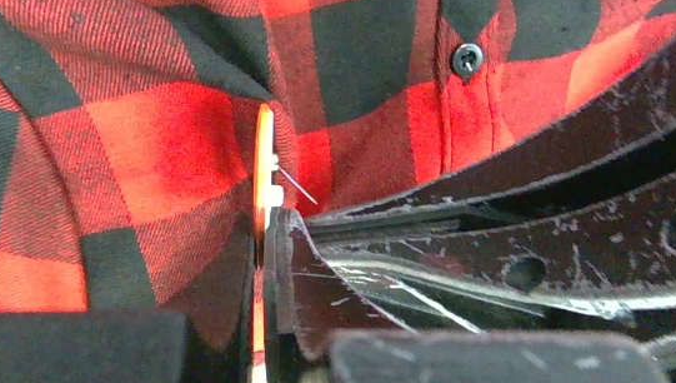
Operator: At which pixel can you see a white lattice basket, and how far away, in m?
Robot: The camera can't see the white lattice basket from here.
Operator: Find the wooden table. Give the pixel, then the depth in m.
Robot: I'd need a view that shows the wooden table, and this one doesn't.
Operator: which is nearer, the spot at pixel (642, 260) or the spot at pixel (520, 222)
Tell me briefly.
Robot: Looks like the spot at pixel (642, 260).
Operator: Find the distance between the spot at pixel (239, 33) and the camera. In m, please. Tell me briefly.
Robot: About 0.137 m.
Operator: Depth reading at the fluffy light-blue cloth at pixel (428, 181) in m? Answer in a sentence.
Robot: I don't see the fluffy light-blue cloth anywhere in the frame.
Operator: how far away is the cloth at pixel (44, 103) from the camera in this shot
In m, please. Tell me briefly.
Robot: Approximately 0.131 m.
